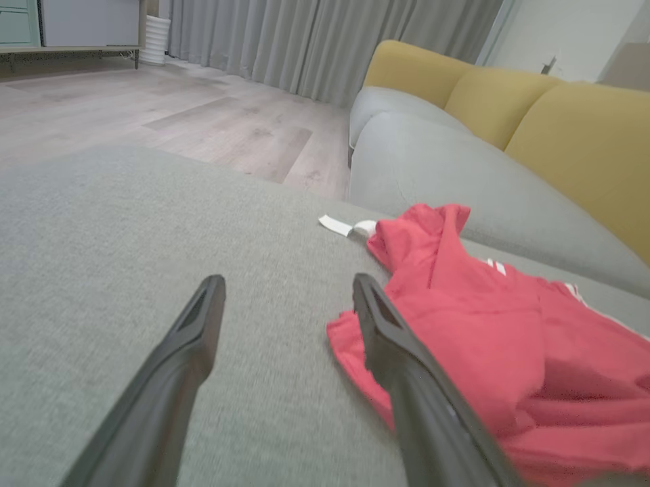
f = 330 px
Q: Which has the larger depth value, the point at [24, 23] or the garment at [504, 338]?
A. the point at [24, 23]
B. the garment at [504, 338]
A: A
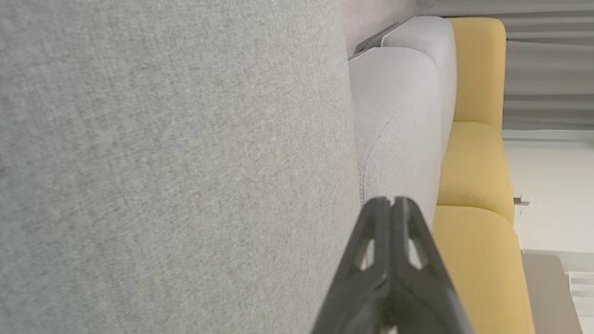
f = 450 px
Q: Which has the larger depth value, the point at [568, 209] or the point at [160, 260]?
A. the point at [160, 260]
B. the point at [568, 209]
A: B
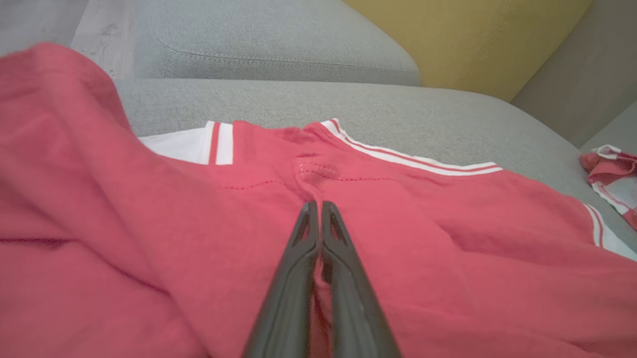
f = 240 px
Q: Which has the larger depth value, the point at [463, 216] or the point at [60, 268]?
A. the point at [463, 216]
B. the point at [60, 268]
A: A
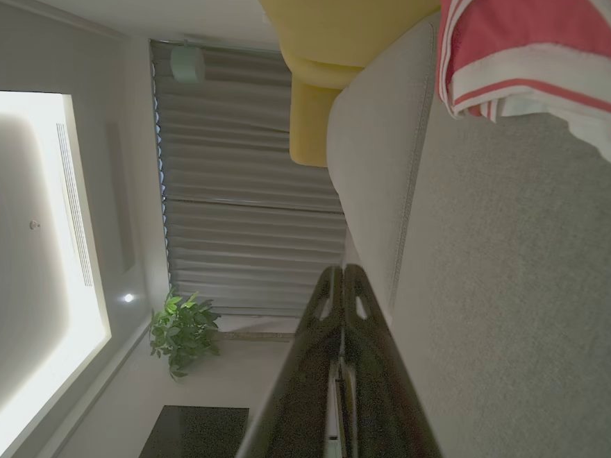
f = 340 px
Q: Which has the larger depth value, the point at [137, 82] or the garment at [589, 62]?
A. the point at [137, 82]
B. the garment at [589, 62]
A: A
